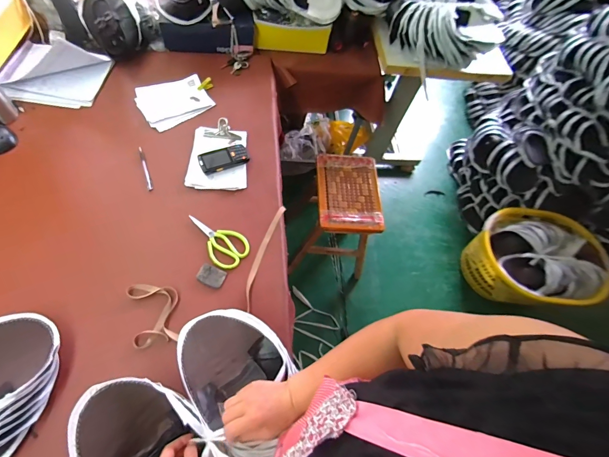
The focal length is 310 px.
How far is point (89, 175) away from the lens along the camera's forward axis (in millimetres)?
886

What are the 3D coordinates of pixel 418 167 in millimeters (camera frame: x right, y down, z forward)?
(753, -400, 2121)

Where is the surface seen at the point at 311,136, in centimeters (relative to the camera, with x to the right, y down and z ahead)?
(3.5, -53.6, 184.9)

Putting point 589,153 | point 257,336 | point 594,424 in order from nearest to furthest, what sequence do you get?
point 594,424
point 257,336
point 589,153

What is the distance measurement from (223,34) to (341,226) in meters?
0.805

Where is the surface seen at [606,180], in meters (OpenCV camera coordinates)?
(1.713, -0.268, 1.876)

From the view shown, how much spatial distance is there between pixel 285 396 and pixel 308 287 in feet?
3.366

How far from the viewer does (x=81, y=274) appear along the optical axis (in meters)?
0.749

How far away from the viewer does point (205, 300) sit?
0.755 m

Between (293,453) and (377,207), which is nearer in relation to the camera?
(293,453)

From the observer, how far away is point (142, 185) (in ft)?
2.868

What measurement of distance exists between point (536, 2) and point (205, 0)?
87.03 inches

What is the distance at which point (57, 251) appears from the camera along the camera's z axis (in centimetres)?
77.3

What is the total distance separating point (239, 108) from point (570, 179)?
5.916ft

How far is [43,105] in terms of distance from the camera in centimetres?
96.1

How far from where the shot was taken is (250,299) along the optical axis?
76.8 centimetres

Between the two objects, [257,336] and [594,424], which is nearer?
[594,424]

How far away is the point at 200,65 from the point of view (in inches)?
44.30

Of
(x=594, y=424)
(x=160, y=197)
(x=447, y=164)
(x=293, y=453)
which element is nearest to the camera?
(x=594, y=424)

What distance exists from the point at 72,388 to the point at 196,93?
35.94 inches

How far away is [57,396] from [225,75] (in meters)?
1.051

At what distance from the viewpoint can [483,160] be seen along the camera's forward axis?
1.820 m

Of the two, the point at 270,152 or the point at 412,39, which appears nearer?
the point at 270,152
